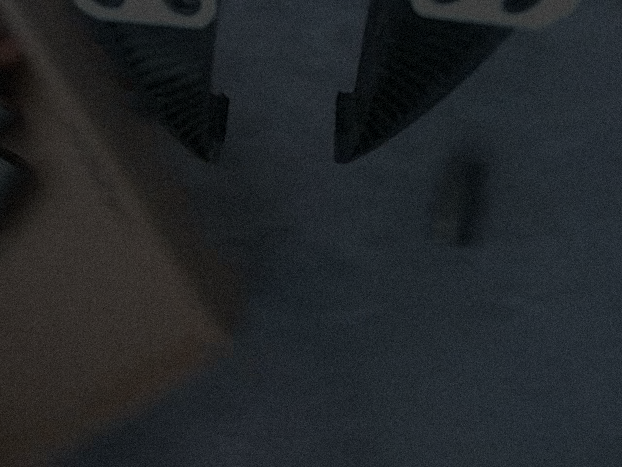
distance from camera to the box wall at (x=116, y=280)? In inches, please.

7.5

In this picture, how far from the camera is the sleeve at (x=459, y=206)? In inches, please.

6.8

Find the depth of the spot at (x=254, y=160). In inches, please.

7.4

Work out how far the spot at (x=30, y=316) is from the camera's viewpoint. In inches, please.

7.6

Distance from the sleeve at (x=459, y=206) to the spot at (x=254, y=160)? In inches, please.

3.4

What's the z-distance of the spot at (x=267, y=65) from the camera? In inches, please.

7.3

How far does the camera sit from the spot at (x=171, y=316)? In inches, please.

7.5

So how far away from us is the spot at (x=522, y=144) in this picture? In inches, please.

7.1

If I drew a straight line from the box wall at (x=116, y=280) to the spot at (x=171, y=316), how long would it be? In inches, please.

1.1

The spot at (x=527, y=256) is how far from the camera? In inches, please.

7.2

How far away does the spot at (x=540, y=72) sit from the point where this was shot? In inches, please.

7.1

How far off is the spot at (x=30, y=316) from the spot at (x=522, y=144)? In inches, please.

8.8

